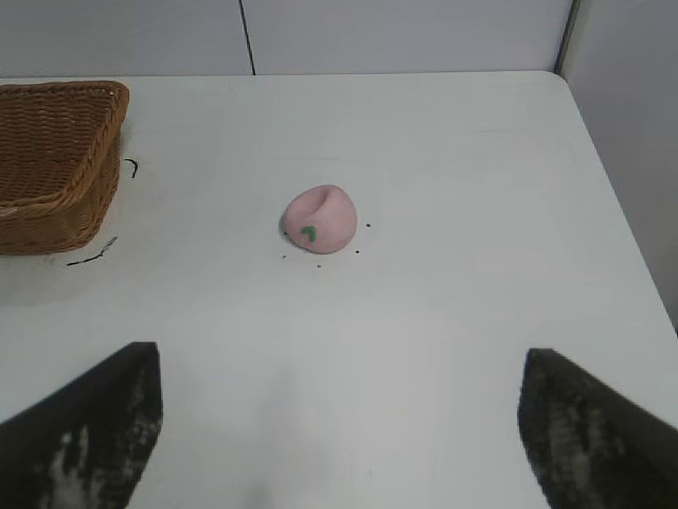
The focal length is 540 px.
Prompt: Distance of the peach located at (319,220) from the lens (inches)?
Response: 18.2 in

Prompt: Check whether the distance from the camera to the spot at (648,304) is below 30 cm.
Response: no

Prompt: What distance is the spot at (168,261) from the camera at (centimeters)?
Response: 49.1 cm

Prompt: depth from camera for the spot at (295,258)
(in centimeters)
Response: 48.9 cm

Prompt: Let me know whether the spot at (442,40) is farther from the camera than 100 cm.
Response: no

